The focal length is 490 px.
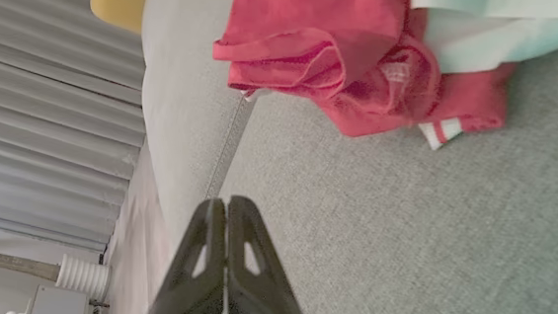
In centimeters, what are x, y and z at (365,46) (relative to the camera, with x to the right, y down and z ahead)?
(2.8, -3.5, 16.3)

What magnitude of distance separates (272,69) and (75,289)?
331.2cm

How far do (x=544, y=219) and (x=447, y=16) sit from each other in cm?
7.1

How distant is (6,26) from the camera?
3258 millimetres

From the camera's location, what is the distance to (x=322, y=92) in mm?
185

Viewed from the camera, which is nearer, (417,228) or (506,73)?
(506,73)

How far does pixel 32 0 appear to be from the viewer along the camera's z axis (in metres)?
3.246

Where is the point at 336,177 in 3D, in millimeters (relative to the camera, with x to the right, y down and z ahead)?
(27, 10, 237)

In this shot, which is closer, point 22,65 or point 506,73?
point 506,73

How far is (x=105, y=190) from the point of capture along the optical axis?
152.90 inches

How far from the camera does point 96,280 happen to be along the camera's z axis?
3298 mm

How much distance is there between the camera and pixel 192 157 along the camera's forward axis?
25.96 inches

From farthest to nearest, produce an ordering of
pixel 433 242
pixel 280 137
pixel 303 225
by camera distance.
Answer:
pixel 280 137 > pixel 303 225 > pixel 433 242

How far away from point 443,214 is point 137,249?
2762 mm

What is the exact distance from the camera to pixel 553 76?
0.155 metres

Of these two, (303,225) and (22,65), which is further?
(22,65)

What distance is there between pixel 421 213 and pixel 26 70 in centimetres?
379.1

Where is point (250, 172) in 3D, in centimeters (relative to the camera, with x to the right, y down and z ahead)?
(-2.1, 1.1, 35.4)

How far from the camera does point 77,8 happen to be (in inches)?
131.82

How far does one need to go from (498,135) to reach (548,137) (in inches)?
0.67

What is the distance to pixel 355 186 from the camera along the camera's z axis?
22.2 cm

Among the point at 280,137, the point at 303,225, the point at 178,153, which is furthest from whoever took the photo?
the point at 178,153
